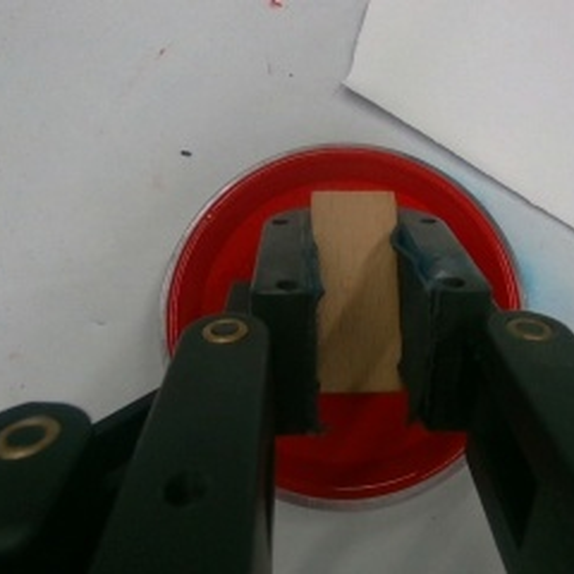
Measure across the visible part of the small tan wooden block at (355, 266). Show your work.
Physical size ≈ 3.8 cm
Opposite edges: (353, 193), (360, 391)
Apparent size = √((360 - 353)² + (391 - 193)²) = 198 px
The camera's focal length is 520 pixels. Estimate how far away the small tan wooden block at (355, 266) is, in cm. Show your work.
Distance from the camera = focal length · physical size / apparent size = 520 · 3.8 / 198 = 10.0 cm
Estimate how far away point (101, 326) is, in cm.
12.6
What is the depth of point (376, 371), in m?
0.099
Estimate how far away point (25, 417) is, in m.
0.064
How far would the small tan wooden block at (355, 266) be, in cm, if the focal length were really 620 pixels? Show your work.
Distance from the camera = focal length · physical size / apparent size = 620 · 3.8 / 198 = 11.9 cm
